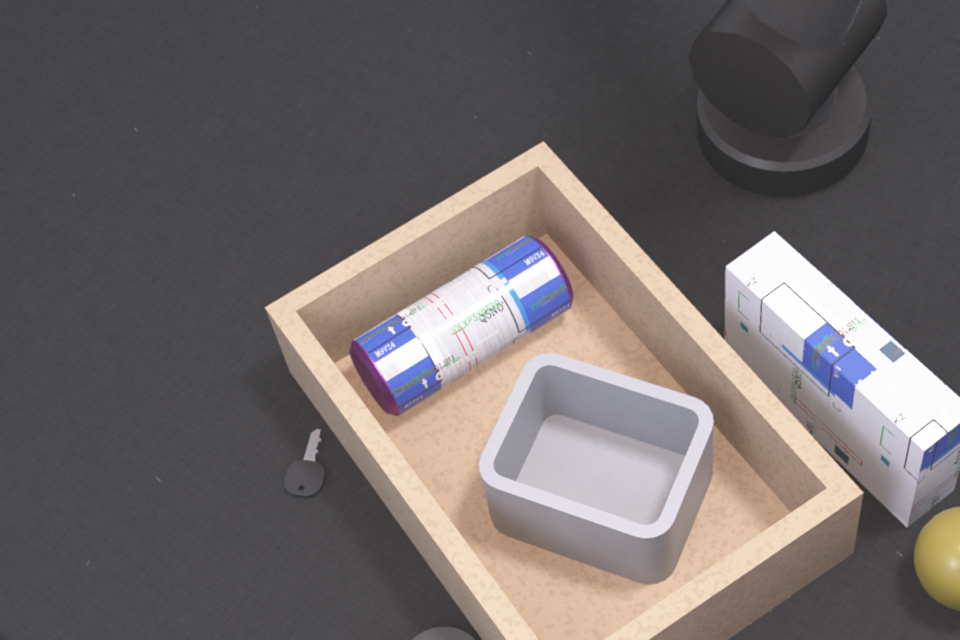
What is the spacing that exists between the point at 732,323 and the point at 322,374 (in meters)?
0.243

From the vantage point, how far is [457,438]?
1054mm

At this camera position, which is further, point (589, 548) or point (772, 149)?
point (772, 149)

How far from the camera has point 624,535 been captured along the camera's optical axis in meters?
0.945

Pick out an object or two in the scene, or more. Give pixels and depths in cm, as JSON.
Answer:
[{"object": "key", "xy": [306, 472], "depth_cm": 105.2}, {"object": "can", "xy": [461, 325], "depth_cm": 103.8}]

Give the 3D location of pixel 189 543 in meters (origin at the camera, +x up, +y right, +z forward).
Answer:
(-0.133, -0.173, 1.039)

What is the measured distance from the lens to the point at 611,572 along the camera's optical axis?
995mm

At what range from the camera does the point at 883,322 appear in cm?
106.9

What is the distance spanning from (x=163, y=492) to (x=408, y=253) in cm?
20.7

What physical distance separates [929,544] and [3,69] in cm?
73.3

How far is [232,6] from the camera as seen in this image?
4.167ft

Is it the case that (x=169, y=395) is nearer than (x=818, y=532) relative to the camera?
No

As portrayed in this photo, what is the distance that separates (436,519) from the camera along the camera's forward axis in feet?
3.104

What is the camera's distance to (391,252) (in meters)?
1.044

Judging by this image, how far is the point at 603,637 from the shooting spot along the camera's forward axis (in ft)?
3.201

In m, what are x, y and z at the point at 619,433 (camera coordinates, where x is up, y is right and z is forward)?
(-0.067, 0.083, 1.039)

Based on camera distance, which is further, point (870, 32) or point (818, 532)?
point (870, 32)

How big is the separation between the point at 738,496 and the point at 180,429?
13.53 inches
